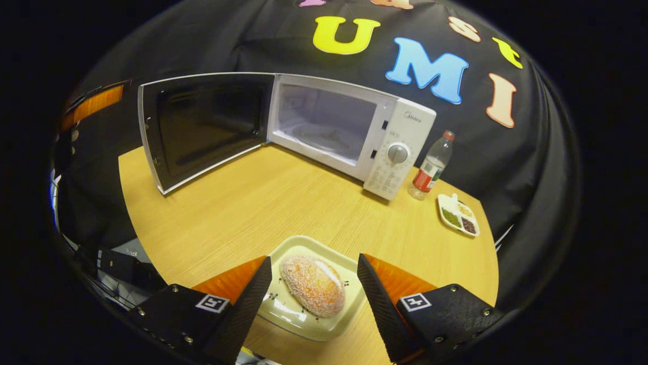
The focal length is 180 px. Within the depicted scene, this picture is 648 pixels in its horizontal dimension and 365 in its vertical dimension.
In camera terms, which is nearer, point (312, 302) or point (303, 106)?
point (312, 302)

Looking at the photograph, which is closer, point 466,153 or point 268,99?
point 268,99

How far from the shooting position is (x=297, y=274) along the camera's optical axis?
18.4cm

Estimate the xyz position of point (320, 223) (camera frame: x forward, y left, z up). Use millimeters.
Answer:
(309, 6, -83)

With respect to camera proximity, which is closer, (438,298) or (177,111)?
(438,298)

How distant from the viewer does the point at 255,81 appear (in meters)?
0.335

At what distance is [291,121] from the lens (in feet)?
1.661

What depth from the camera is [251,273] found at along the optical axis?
0.107 metres

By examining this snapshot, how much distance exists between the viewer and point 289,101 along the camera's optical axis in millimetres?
453

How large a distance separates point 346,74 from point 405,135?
58.0 cm

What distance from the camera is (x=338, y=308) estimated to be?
0.162m

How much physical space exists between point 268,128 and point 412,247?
48.9 centimetres

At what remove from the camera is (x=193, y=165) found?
29.6 cm

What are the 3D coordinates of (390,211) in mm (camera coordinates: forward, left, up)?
(380, -151, -74)

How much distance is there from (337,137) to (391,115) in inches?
7.96

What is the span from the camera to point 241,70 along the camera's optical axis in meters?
0.750

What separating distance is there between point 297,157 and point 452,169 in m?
0.656
